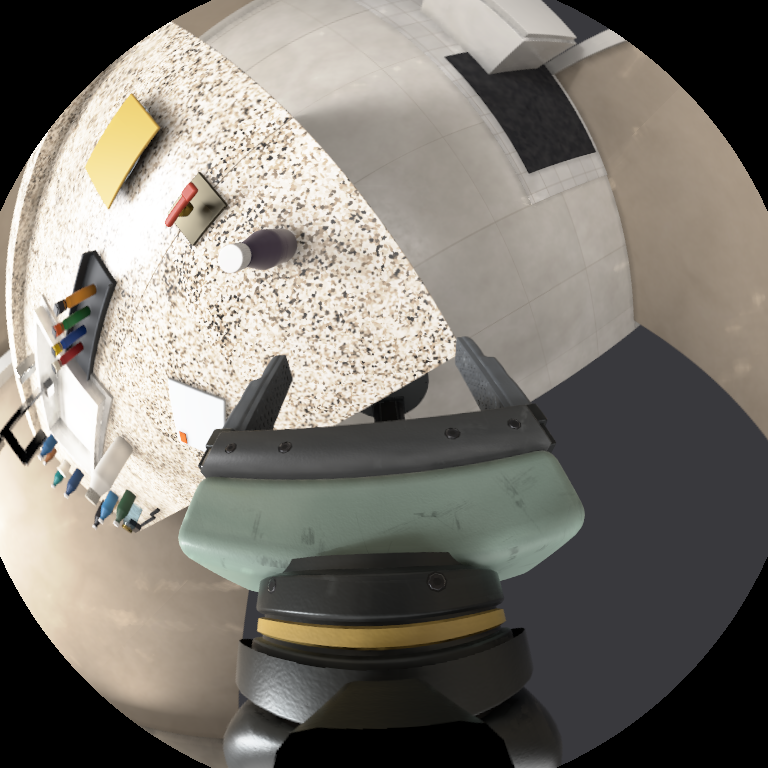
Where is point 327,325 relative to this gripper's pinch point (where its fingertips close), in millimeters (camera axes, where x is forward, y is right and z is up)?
(165, -67, 61)

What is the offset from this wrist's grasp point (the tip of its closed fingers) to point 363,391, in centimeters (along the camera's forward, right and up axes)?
(22.9, -2.4, -2.8)

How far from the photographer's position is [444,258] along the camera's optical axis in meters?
1.10

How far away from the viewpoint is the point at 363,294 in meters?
0.31

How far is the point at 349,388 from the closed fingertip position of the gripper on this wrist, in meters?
0.23

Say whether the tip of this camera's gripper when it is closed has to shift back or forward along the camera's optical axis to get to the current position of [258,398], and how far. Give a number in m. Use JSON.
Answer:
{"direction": "back", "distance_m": 0.045}

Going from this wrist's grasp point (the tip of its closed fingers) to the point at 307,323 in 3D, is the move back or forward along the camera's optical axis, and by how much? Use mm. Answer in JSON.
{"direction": "forward", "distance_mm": 161}

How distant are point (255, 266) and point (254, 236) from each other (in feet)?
0.10

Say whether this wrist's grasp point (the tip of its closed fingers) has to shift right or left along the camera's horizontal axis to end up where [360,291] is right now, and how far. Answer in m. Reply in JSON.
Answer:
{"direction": "left", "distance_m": 0.022}

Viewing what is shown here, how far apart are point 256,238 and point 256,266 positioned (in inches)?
1.05

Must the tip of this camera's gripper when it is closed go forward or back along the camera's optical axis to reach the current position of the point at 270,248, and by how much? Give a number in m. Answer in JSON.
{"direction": "forward", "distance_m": 0.033}

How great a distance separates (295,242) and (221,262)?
0.12m

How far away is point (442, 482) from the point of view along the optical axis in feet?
0.19

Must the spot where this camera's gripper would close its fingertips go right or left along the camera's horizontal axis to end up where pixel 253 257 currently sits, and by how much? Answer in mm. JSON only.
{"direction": "left", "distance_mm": 103}

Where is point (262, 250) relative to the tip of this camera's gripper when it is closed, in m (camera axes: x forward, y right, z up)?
(0.023, -0.099, 0.101)

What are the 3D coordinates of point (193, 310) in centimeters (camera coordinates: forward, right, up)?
(29.2, -28.4, 10.9)

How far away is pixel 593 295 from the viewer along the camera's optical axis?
1195 millimetres

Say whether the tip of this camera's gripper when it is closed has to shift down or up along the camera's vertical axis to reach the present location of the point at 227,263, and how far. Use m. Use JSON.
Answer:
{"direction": "up", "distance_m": 0.077}

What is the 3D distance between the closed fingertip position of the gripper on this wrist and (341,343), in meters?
0.19

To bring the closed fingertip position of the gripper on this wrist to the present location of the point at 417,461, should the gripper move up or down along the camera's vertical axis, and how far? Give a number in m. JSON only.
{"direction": "down", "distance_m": 0.037}
